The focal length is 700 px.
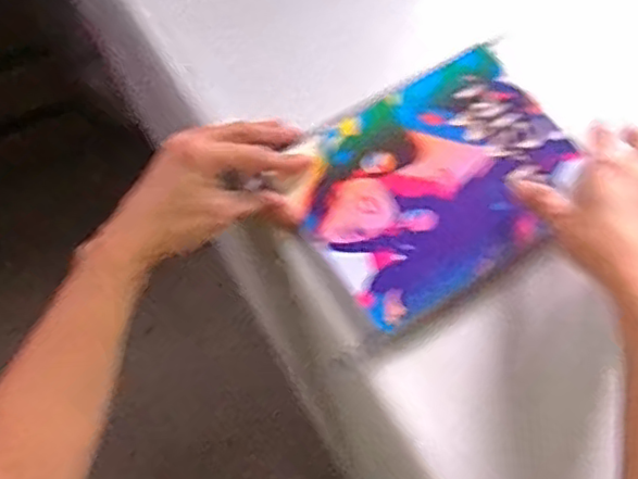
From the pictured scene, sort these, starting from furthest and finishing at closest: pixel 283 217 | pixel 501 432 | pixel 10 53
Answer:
pixel 10 53, pixel 283 217, pixel 501 432

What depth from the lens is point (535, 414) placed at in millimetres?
426

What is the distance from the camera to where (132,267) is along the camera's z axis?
1.423 ft

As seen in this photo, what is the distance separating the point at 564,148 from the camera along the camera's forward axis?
19.27 inches

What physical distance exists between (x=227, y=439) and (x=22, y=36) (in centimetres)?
77.5

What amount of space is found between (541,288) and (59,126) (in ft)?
3.668

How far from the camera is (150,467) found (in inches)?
48.26

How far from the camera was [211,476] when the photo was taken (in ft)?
3.991

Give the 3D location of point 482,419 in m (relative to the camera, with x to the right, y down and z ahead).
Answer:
(0.100, 0.111, 0.428)

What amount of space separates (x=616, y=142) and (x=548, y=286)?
0.338 feet

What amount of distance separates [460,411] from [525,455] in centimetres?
4.6

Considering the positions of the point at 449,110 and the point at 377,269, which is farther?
the point at 449,110

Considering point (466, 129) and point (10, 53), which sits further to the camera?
point (10, 53)

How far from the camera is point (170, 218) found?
443 millimetres

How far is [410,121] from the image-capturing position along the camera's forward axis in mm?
502

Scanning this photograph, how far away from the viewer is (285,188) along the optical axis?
0.477 m

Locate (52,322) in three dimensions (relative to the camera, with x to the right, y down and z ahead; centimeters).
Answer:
(-15.2, 4.7, 41.6)

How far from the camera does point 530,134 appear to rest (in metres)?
0.495

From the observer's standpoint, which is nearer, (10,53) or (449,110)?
(449,110)

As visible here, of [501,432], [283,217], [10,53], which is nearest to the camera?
[501,432]

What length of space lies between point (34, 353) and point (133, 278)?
0.068 meters

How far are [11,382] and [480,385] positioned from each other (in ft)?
0.894

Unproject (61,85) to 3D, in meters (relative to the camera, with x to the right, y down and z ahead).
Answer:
(-0.464, -0.279, 1.307)
